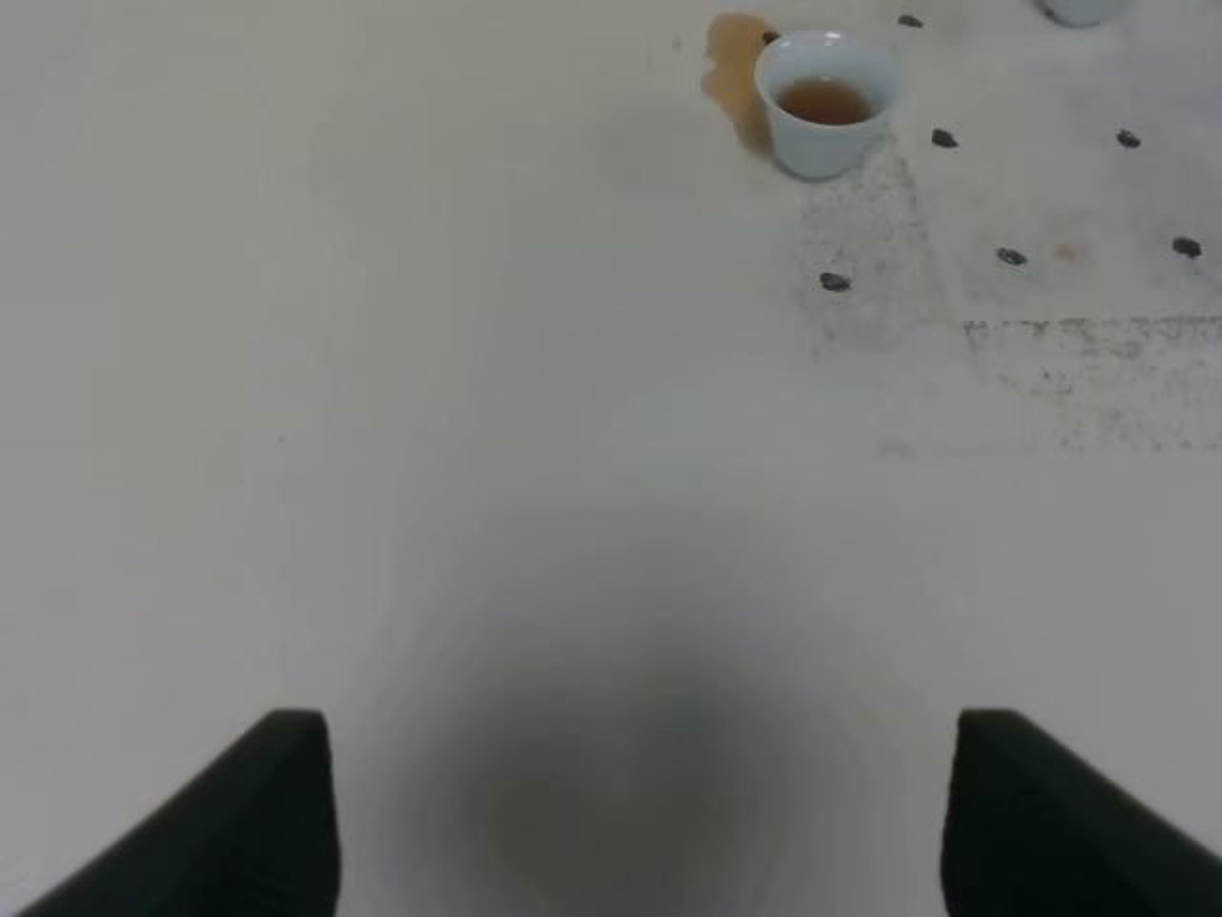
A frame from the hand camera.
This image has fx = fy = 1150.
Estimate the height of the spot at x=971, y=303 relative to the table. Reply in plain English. Its height is 0.0 centimetres.
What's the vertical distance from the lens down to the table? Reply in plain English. The camera is at 32.8 centimetres.
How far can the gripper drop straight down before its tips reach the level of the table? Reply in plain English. I'd estimate 20.9 centimetres.
